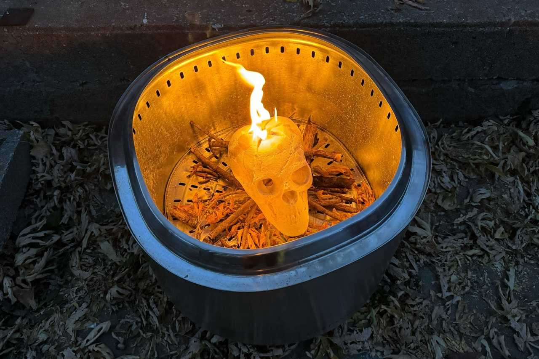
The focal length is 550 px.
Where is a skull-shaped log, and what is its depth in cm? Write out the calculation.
Location: (275, 174)
Edge pixels: (249, 126), (297, 235)
Apparent size = sqrt((297 - 249)^2 + (235 - 126)^2) = 119 px
Physical size ≈ 18.8 cm
Depth = focal length * physical size / apparent size = 550 * 18.8 / 119 = 86.9 cm
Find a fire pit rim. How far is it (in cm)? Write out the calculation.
Location: (296, 248)
Edge pixels: (121, 203), (428, 175)
Apparent size = sqrt((428 - 121)^2 + (203 - 175)^2) = 308 px
Physical size ≈ 44.5 cm
Depth = focal length * physical size / apparent size = 550 * 44.5 / 308 = 79.5 cm
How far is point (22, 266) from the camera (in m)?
1.213
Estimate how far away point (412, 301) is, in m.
1.157
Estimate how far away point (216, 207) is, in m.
1.013
